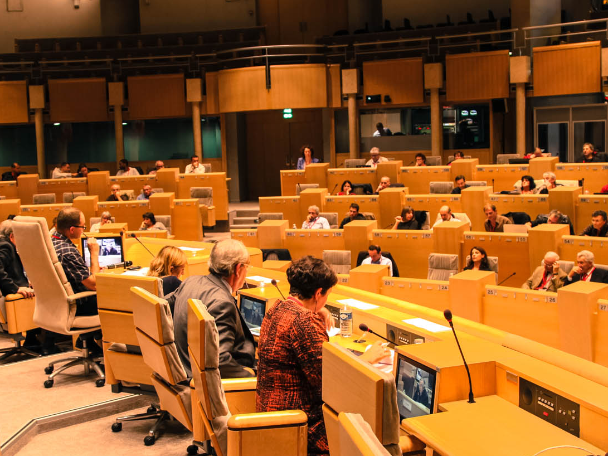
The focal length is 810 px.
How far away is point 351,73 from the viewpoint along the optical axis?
18.0m

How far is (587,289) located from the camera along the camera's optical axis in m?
5.95

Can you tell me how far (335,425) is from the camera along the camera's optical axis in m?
3.10

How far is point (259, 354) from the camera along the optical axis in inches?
150

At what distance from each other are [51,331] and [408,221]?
16.2 ft

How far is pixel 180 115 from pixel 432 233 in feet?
36.1

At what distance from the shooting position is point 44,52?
64.1 feet

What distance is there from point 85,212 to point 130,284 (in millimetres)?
7657

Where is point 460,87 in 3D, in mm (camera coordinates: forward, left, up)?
(17532, -3364, 3018)

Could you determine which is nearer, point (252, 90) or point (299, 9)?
point (252, 90)

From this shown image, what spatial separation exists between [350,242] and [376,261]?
1.21 m

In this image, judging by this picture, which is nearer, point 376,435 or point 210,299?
point 376,435

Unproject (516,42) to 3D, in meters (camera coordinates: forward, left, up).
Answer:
(17.41, -4.53, 3.96)

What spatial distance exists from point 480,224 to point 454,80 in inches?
295

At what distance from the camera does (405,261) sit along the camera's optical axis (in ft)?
31.5

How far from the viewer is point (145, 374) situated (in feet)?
17.3

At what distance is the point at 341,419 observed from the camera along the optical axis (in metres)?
2.46

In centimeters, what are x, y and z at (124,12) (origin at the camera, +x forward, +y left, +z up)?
(2221, 499, 598)

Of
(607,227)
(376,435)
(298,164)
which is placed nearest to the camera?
(376,435)

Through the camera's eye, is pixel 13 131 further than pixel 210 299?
Yes

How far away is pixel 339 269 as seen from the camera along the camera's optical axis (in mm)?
8967

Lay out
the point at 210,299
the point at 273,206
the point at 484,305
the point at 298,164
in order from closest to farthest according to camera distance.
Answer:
the point at 210,299 → the point at 484,305 → the point at 273,206 → the point at 298,164

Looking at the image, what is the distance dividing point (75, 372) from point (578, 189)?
7.04 metres
